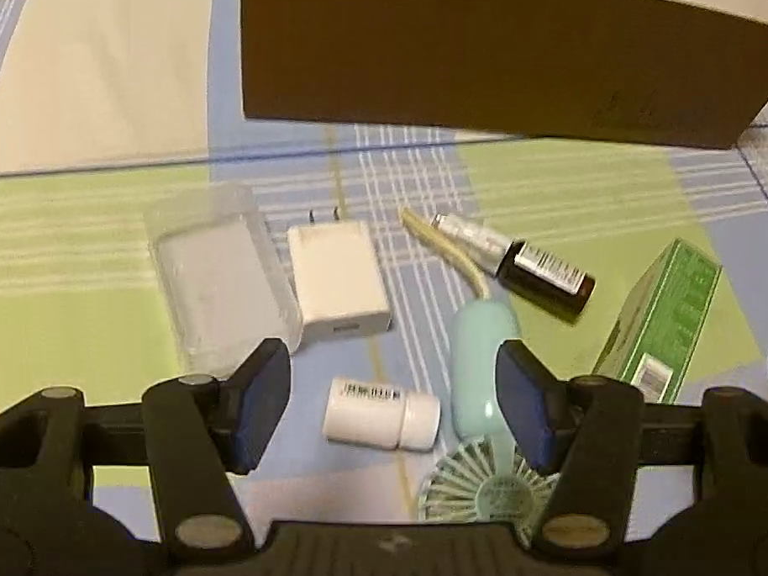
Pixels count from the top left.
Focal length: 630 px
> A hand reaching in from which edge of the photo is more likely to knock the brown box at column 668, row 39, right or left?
right
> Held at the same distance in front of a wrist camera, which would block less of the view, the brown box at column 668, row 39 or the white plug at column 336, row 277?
the white plug
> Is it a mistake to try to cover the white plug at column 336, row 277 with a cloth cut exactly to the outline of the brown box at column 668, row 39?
no
